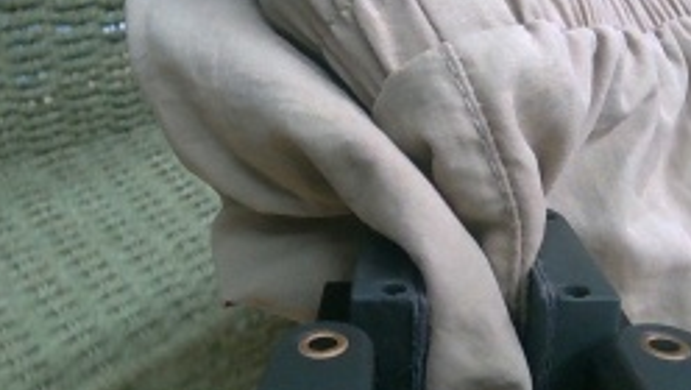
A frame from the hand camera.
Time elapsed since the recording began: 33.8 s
Estimate the distance between the camera and the cloth at column 480, row 243. Measure in m.
The depth is 0.088 meters.

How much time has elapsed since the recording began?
33.8 seconds have elapsed since the recording began.

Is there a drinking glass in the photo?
No, there is no drinking glass in view.

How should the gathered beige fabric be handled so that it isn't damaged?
Grip a fold gently, without yanking.

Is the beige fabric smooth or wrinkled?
Wrinkled

